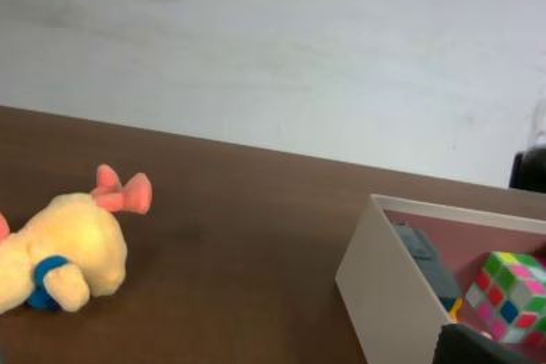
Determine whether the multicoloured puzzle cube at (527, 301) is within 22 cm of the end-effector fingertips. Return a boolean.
False
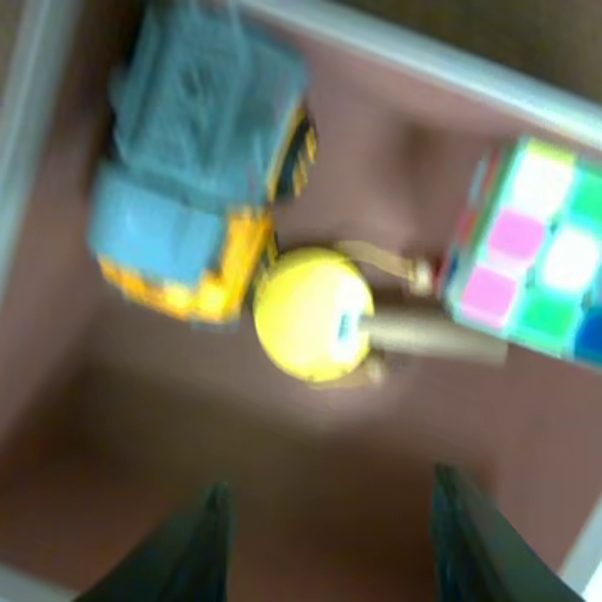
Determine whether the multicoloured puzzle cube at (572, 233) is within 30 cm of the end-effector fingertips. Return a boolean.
True
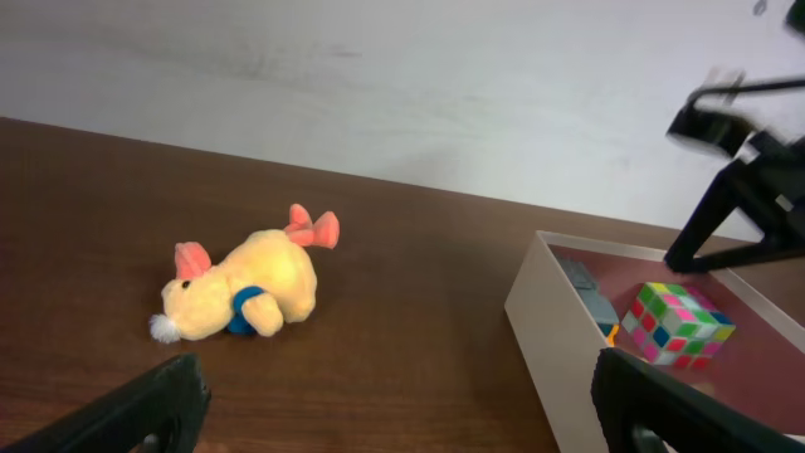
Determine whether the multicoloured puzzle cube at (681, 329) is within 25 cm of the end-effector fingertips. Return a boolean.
False
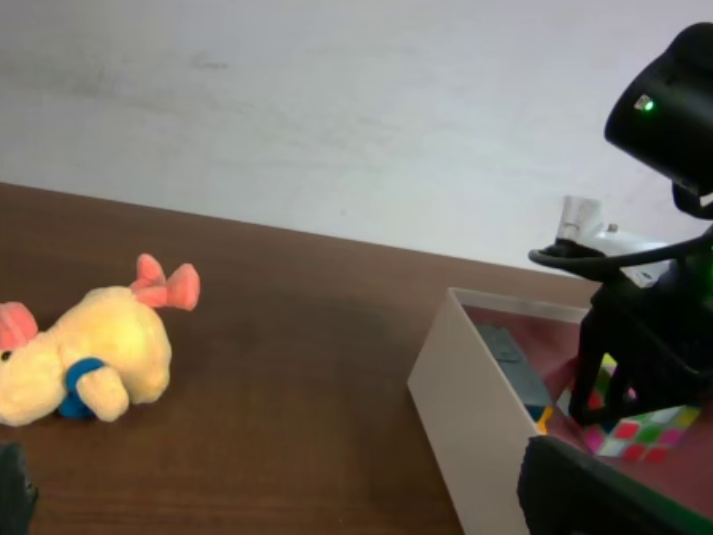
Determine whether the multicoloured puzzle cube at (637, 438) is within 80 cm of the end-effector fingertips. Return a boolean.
True
